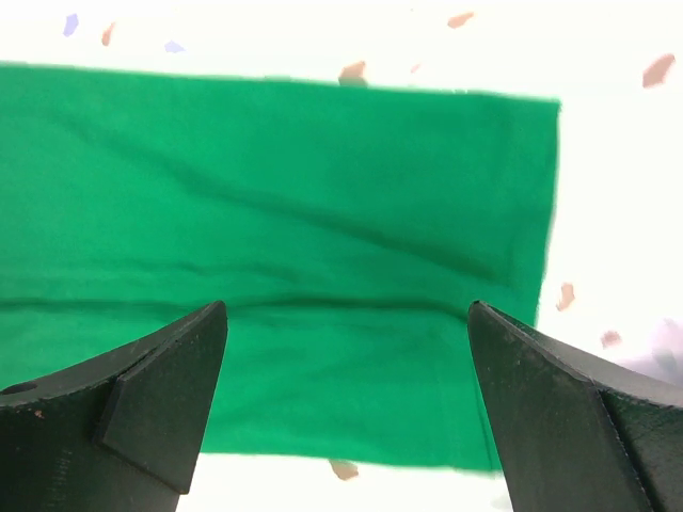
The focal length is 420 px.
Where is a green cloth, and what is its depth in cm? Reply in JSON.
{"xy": [347, 216], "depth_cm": 21.9}
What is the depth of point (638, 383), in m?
0.077
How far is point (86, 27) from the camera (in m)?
0.213
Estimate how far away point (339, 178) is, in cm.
21.4
